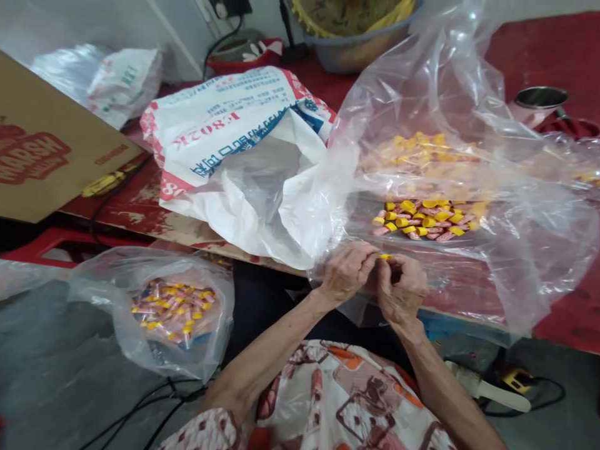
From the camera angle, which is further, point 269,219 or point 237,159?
point 237,159

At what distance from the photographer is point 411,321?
0.956ft

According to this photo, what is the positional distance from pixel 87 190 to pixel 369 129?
887 millimetres

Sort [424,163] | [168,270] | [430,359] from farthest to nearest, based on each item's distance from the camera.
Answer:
[168,270]
[424,163]
[430,359]

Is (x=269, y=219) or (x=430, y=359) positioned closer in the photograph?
(x=430, y=359)

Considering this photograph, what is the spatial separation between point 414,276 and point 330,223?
186 millimetres

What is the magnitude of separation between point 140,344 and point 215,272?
22.3cm

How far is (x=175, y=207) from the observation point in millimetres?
422

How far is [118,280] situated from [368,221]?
2.055 ft

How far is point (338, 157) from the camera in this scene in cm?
41.0

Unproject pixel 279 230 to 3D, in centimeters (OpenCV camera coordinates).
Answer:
(-4.5, 1.8, 43.6)

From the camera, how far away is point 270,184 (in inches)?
20.01

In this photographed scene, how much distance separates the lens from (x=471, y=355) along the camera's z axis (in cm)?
74.7

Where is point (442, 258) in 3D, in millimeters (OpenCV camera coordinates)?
(262, 81, 354)

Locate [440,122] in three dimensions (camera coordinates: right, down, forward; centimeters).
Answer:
(22.1, -21.3, 30.5)

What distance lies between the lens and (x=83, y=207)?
658 mm

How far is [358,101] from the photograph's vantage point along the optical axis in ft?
1.135

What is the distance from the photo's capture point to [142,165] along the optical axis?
2.268ft

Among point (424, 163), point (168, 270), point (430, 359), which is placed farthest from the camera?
point (168, 270)

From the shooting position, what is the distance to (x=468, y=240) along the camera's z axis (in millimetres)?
339

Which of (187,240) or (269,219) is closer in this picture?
(269,219)

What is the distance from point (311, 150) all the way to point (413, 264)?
12.87 inches

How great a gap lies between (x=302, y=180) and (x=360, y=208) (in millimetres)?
148
